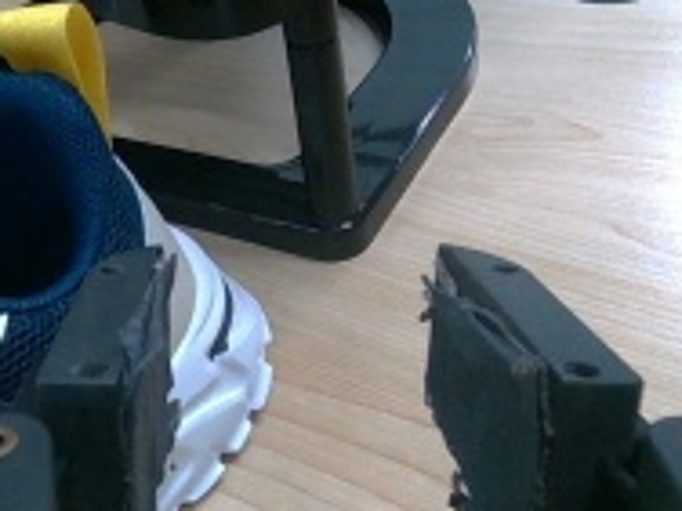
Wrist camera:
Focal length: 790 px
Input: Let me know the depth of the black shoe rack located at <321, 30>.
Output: 22.1 cm
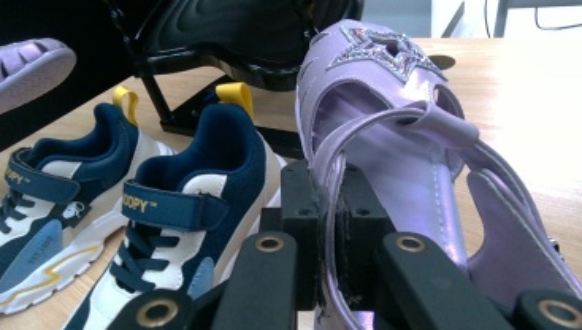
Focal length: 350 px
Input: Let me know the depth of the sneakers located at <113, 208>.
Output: 30.5 cm
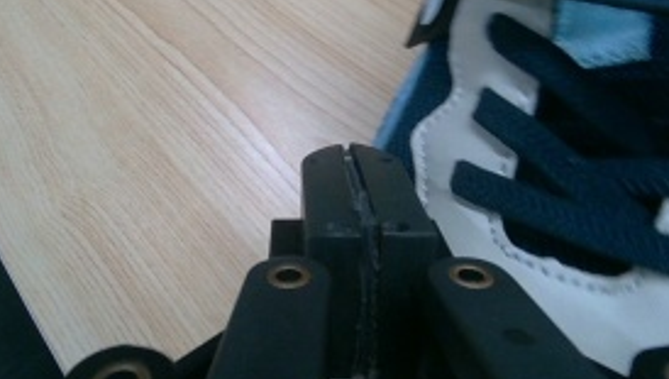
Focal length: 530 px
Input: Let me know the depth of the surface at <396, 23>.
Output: 19.6 cm
